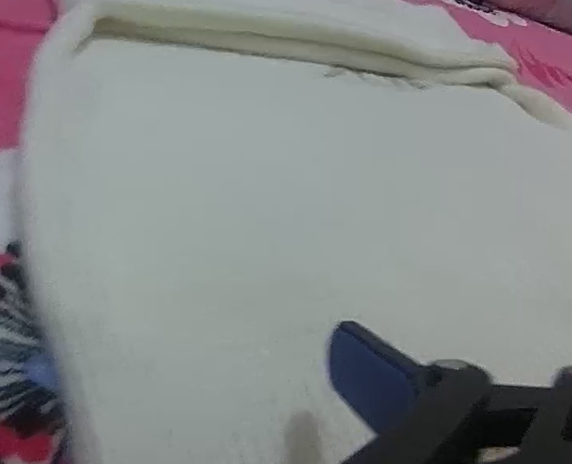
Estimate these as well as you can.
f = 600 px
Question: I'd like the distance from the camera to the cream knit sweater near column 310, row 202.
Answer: 0.271 m.

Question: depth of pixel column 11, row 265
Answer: 0.196 m.

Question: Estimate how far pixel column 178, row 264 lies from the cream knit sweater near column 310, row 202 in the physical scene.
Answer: 0.082 m.

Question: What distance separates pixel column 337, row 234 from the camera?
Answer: 0.255 m.

